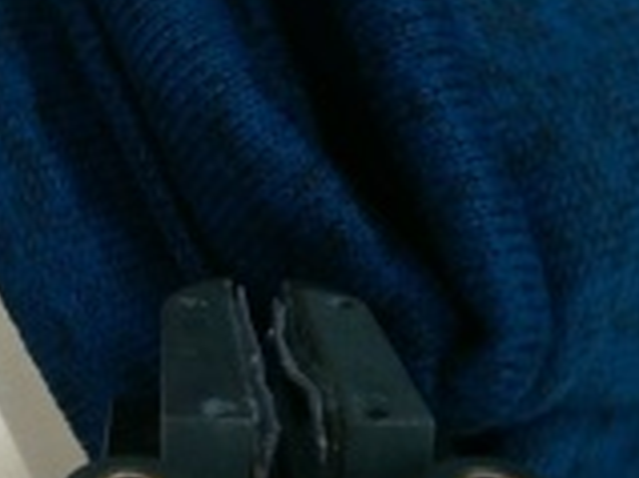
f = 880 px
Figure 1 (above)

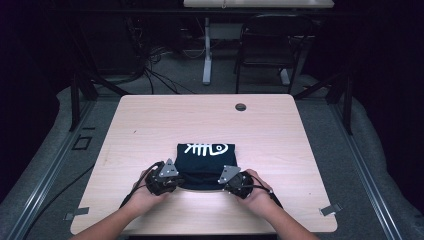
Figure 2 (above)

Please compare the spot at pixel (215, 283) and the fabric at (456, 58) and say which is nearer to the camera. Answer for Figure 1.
The spot at pixel (215, 283) is in front.

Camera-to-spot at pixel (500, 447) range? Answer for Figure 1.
The spot at pixel (500, 447) sits about 11.0 cm away.

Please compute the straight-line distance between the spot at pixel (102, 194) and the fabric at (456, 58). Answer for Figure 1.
Best guess: 5.1 cm.

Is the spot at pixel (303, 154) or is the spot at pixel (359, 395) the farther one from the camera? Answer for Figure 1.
The spot at pixel (303, 154) is the more distant one.

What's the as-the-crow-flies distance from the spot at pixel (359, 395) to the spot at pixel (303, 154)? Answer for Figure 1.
About 3.3 cm.

